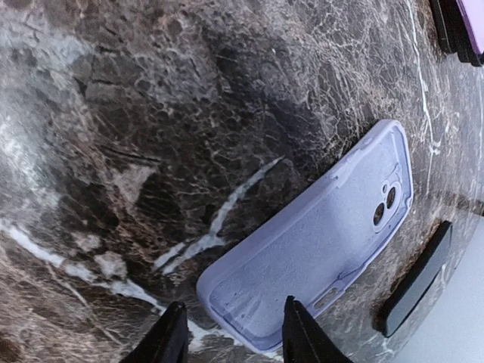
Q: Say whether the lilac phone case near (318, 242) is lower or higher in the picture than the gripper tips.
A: higher
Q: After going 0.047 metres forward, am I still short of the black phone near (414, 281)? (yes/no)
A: yes
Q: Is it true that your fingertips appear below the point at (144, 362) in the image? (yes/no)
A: no
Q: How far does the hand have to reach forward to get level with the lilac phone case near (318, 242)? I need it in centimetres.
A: ~4 centimetres
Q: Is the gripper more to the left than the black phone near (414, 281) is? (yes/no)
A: yes
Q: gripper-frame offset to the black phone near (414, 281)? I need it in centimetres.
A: right by 19 centimetres, then down by 10 centimetres, then forward by 9 centimetres
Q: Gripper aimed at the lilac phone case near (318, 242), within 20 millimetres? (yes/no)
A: no
